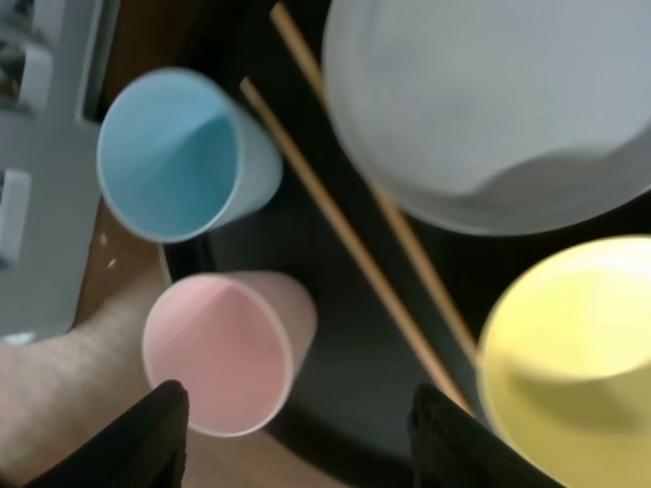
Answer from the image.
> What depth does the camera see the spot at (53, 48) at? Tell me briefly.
The depth is 0.238m.
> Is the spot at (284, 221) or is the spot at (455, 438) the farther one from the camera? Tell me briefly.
The spot at (284, 221) is the more distant one.
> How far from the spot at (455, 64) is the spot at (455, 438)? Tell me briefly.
My estimate is 0.218m.
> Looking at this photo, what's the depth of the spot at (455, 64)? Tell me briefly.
Roughly 0.241m from the viewpoint.
